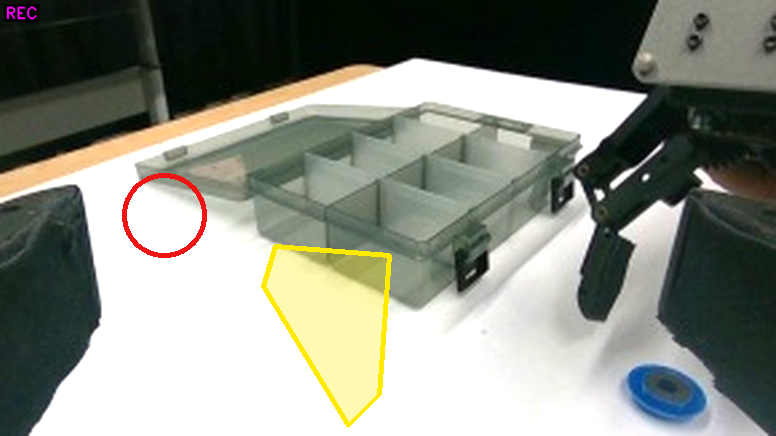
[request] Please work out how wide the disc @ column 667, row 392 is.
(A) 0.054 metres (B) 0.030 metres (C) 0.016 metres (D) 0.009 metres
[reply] B
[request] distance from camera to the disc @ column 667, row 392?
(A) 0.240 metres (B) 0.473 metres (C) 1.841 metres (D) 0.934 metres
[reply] A
